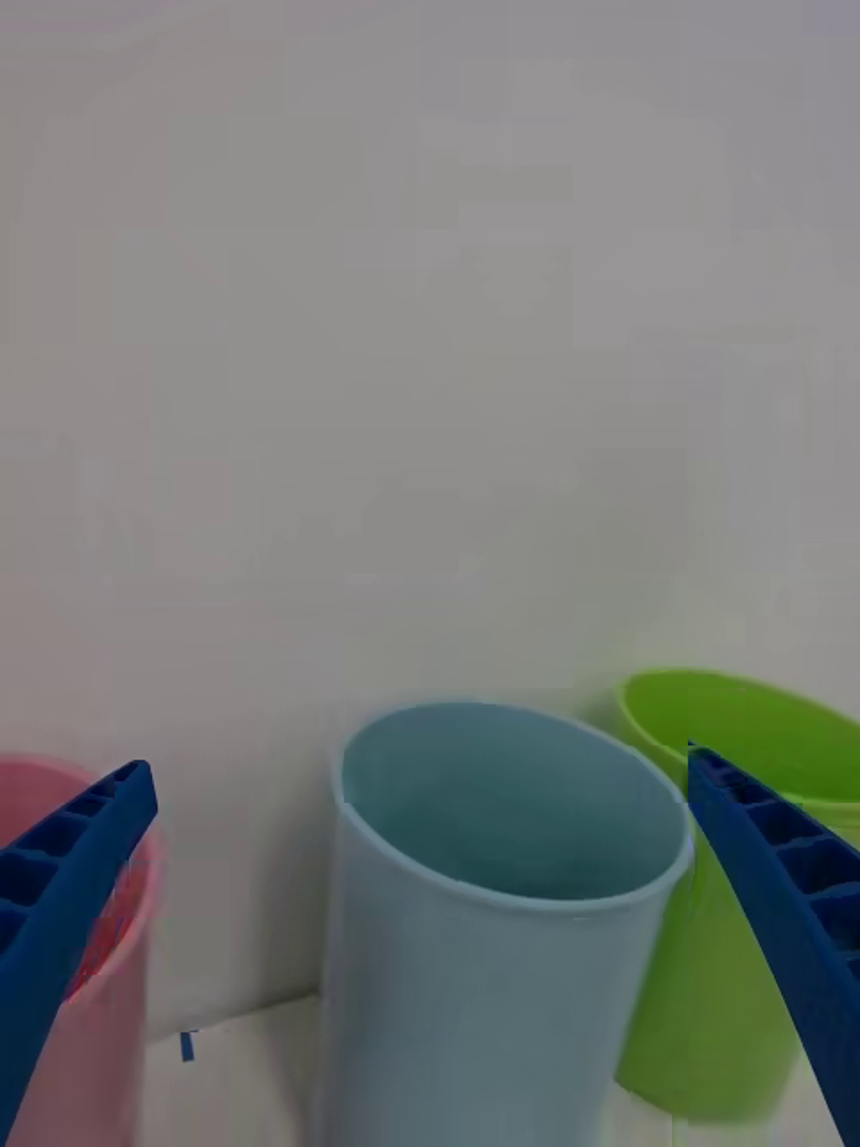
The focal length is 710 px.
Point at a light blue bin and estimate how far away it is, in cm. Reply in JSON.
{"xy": [484, 968], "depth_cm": 26.2}
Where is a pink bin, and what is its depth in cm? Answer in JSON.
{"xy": [97, 1040], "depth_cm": 21.0}
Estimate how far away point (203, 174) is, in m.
0.29
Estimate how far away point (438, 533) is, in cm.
38.5
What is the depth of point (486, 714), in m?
0.40
